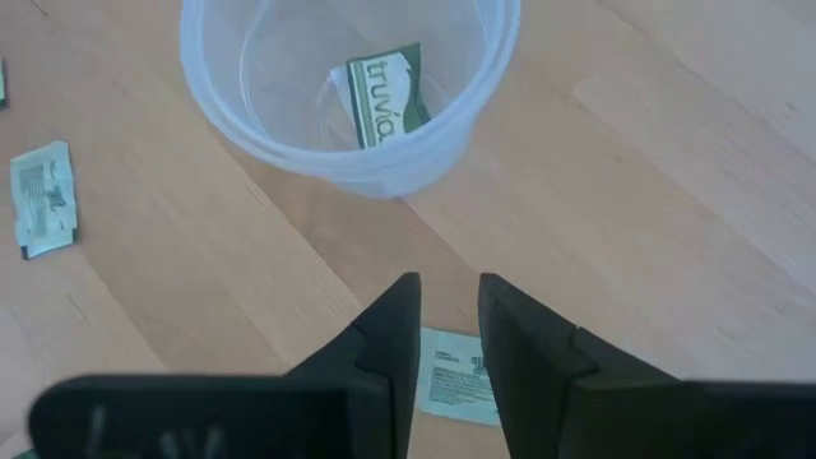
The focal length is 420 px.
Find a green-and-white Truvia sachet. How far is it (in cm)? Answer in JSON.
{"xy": [389, 109], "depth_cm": 20.6}
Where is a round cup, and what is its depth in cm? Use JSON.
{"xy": [264, 46], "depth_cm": 16.5}
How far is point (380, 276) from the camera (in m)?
0.198
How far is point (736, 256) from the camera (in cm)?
18.0
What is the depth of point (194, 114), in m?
0.227
